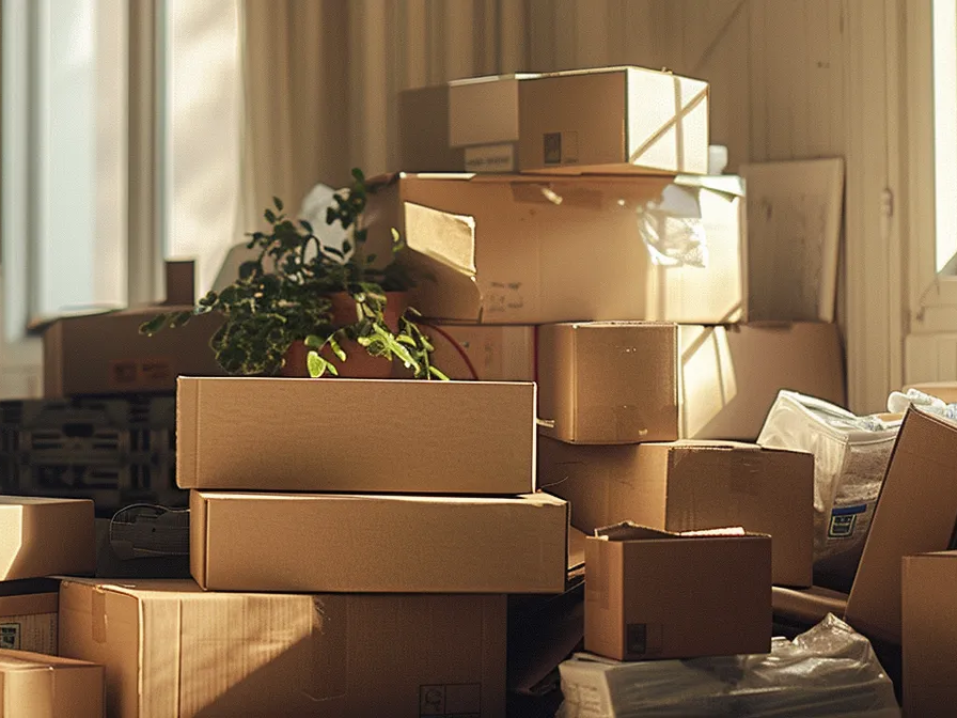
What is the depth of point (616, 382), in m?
2.51
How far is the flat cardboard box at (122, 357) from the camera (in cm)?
349.6
